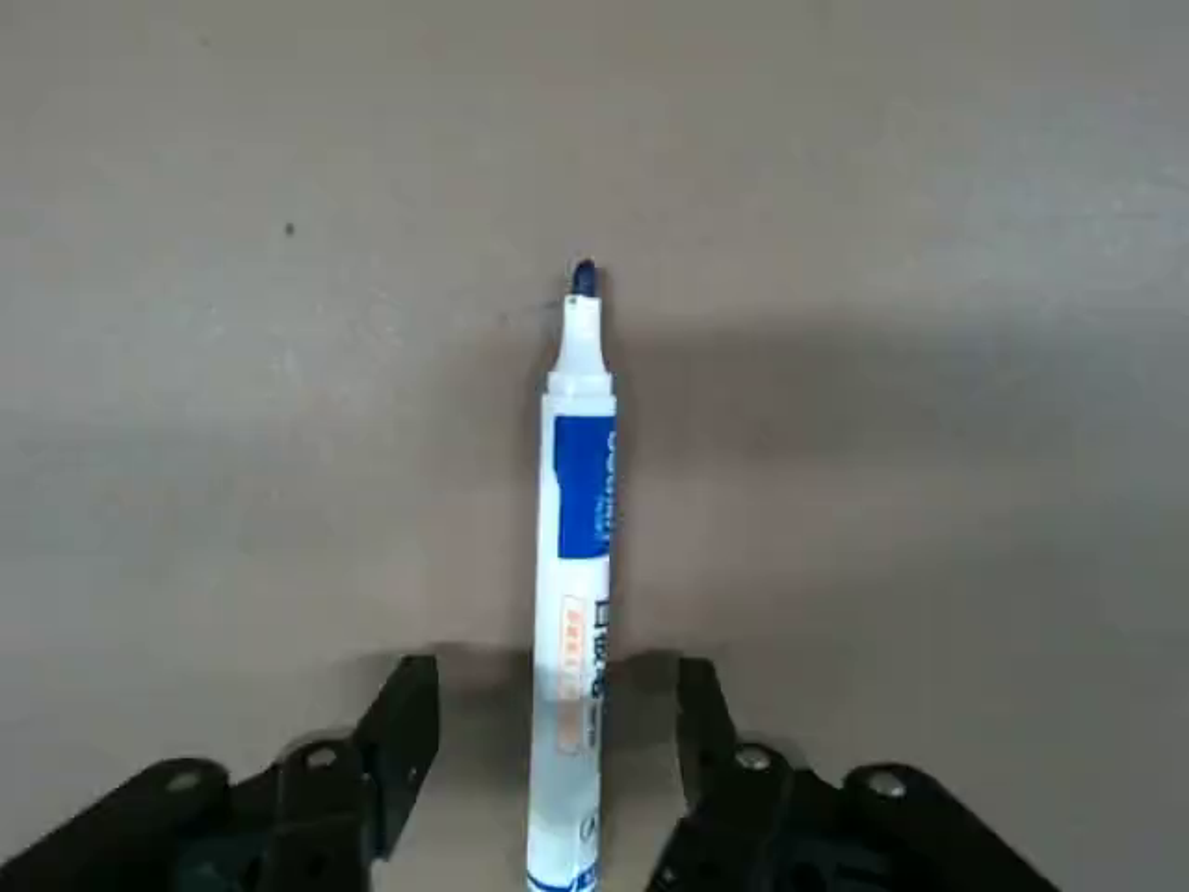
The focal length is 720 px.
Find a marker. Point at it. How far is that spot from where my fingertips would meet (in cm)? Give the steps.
Where the fingertips would meet: at (559, 690), depth ≈ 15.6 cm
Marker: at (576, 510), depth ≈ 13.9 cm
Ahead = object depth - fingertip depth = 13.9 - 15.6 = -1.7 cm
Right of the fingertips ≈ 0.4 cm
Down from the fingertips ≈ -4.0 cm
Straight-line distance = sqrt(ahead^2 + right^2 + down^2) = sqrt((-1.7)^2 + 0.4^2 + (-4.0)^2) = 4.4 cm
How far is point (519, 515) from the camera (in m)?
0.153
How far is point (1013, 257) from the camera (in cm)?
14.6
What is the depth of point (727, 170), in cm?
14.5
